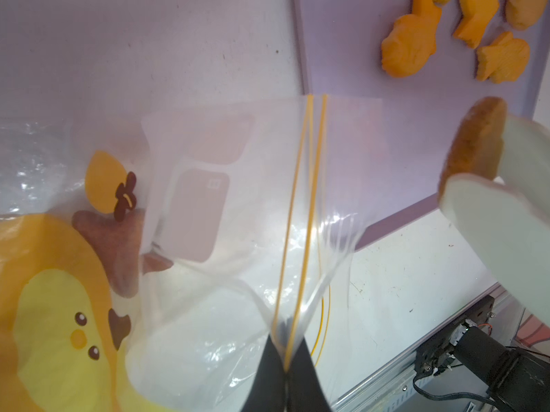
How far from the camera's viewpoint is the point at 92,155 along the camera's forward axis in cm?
12.2

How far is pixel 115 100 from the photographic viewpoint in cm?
11.9

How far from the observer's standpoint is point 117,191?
0.428 ft

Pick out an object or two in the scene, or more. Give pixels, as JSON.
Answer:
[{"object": "resealable bag", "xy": [223, 213]}]

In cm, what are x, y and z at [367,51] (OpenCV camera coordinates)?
(6.8, -10.7, 16.6)

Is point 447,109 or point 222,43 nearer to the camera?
point 222,43

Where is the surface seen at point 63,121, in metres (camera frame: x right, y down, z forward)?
(-0.102, -0.038, 0.114)

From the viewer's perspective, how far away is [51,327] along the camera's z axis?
4.55 inches

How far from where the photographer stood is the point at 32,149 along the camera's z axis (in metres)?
0.113

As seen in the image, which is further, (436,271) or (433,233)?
(436,271)

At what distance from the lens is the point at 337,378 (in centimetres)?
29.7

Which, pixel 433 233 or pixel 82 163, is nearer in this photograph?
pixel 82 163

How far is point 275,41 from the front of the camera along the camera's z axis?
13.9 centimetres

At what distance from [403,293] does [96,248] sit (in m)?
0.328

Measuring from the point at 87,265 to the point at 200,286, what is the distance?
0.227 ft

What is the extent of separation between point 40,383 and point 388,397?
0.444 metres

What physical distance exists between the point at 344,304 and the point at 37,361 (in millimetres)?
239

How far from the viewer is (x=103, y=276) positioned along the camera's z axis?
131 millimetres
